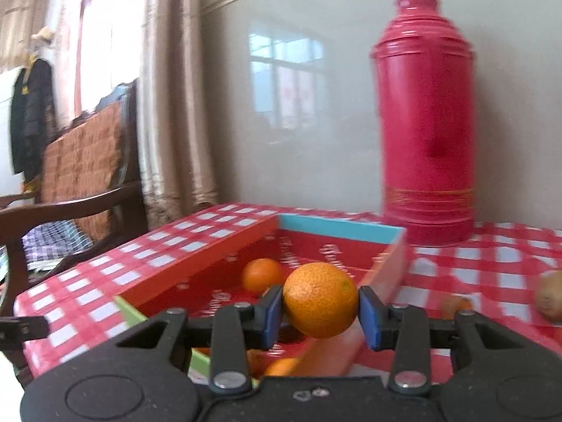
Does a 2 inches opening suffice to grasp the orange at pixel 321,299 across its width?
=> yep
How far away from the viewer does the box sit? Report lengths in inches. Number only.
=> 11.3
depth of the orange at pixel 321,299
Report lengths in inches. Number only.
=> 4.5
